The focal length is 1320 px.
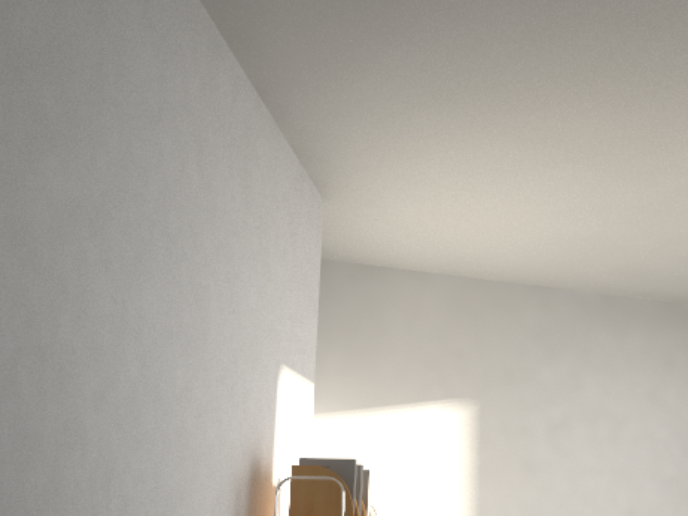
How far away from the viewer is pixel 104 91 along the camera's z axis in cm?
352

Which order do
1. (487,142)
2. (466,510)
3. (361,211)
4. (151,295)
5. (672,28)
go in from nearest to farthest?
(151,295) < (672,28) < (487,142) < (361,211) < (466,510)

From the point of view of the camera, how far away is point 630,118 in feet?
16.6

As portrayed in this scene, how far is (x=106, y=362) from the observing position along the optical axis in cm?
347

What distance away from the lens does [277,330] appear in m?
5.16

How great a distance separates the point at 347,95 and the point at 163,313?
1424 mm

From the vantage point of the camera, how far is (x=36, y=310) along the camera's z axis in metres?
3.07

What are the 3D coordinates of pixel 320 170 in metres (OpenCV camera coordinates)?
(-0.10, -0.37, 5.66)

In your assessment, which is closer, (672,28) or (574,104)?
(672,28)

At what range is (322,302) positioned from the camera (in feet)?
22.0

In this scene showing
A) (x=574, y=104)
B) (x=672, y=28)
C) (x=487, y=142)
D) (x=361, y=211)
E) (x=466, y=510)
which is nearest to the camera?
(x=672, y=28)

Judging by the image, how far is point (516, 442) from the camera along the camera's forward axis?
674 centimetres

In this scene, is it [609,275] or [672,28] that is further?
[609,275]

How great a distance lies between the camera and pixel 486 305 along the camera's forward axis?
693 centimetres

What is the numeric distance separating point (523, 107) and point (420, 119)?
40 centimetres

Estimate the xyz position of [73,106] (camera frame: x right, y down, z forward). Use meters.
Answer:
(-0.68, -0.38, 3.32)

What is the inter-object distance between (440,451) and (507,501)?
1.40 feet

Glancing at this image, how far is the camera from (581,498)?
6.74 meters

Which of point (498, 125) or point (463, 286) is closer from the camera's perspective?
point (498, 125)

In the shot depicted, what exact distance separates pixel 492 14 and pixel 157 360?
62.4 inches

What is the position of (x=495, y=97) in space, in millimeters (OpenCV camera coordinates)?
(556, -591, 4930)

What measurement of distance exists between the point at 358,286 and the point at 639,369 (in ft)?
5.21

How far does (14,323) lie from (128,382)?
705 millimetres
